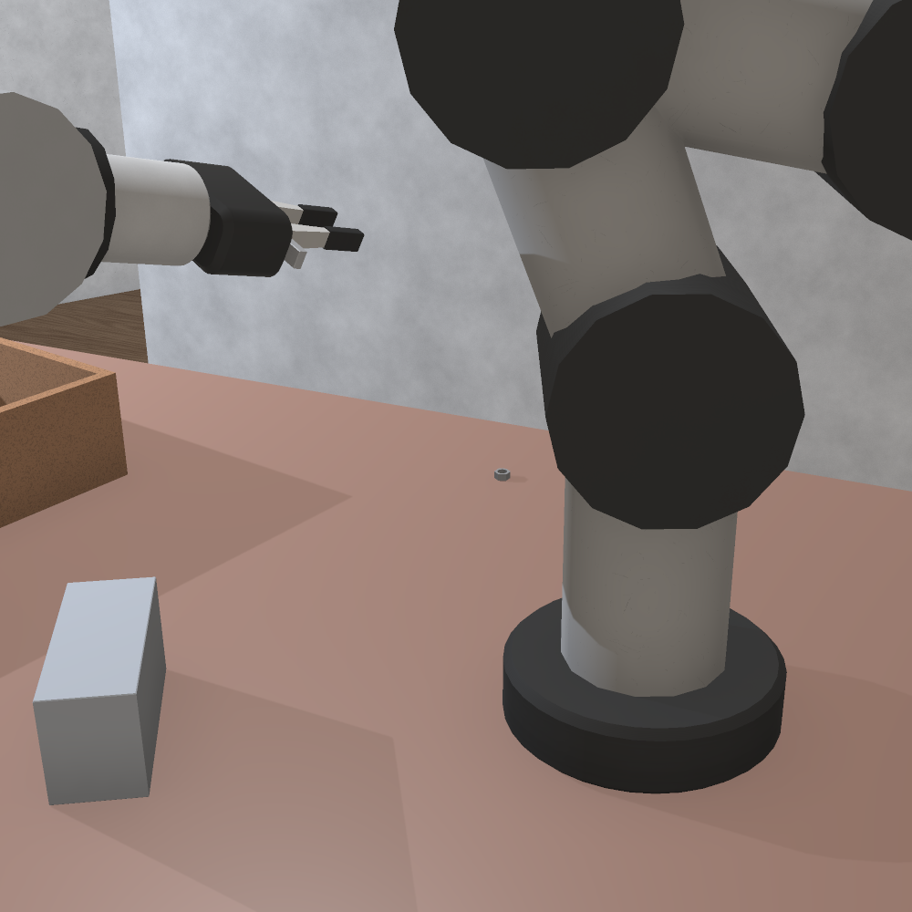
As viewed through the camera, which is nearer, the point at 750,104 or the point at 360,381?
the point at 750,104

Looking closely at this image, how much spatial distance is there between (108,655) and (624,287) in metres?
0.284

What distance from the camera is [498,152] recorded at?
0.491 meters

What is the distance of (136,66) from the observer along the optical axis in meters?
1.444

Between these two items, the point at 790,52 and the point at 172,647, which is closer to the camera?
the point at 790,52

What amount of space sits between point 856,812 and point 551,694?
142 mm

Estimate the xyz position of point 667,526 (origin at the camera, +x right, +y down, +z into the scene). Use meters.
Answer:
(0.087, 0.029, 0.550)

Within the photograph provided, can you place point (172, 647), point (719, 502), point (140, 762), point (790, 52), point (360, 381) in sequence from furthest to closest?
point (360, 381)
point (172, 647)
point (140, 762)
point (719, 502)
point (790, 52)

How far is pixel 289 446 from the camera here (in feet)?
3.168

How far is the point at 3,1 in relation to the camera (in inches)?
136.95

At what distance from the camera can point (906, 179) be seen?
1.700 feet

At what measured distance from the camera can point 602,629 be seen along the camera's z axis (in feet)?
1.961

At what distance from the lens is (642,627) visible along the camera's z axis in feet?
1.931

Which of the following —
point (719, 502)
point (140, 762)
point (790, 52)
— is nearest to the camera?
point (790, 52)

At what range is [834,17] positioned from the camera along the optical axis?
50.9 cm

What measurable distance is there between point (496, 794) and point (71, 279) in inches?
12.54

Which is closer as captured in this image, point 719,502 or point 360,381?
point 719,502

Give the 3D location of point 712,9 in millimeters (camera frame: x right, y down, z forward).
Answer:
(96, -167, 498)

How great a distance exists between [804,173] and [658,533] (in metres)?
0.704

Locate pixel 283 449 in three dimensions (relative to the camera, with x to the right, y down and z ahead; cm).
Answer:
(-12.5, -0.5, 96.1)

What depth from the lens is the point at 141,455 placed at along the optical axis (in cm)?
95.3

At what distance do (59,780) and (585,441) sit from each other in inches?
10.87

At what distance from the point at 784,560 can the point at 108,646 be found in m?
0.403
